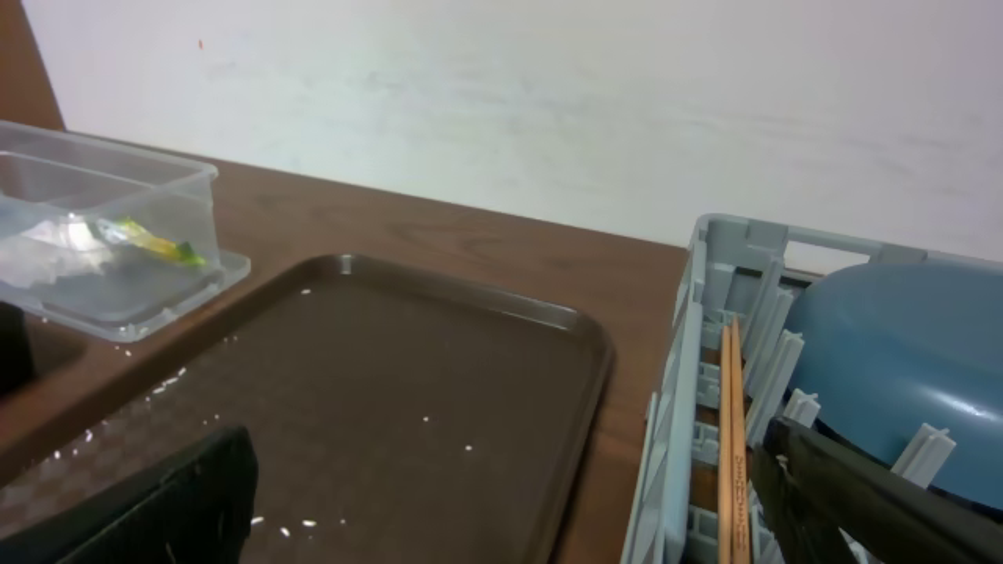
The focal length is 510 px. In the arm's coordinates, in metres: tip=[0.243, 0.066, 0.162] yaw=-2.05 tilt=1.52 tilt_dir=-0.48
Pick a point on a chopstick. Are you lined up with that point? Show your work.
Chopstick: pixel (740, 491)
Where the gripper would land if it went straight down: below the image
Gap right in the image ≈ 0.138 m
Gap up in the image ≈ 0.125 m
Image right, in the arm's axes = (cos(yaw), sin(yaw)) = (cos(-2.05), sin(-2.05)) = (-0.461, -0.887)
Image up, in the arm's axes = (-sin(yaw), cos(yaw)) = (0.887, -0.461)
Move = gap right × image right + gap up × image up = 0.138 × (-0.461, -0.887) + 0.125 × (0.887, -0.461) = (0.047, -0.180) m
Goal = tip + move = (0.243, 0.066) + (0.047, -0.180) = (0.290, -0.114) m
Distance to move = √(0.047² + (-0.180)²) = 0.186 m
Lined up (within 0.02 m)? 0.186 ≥ 0.02, so no
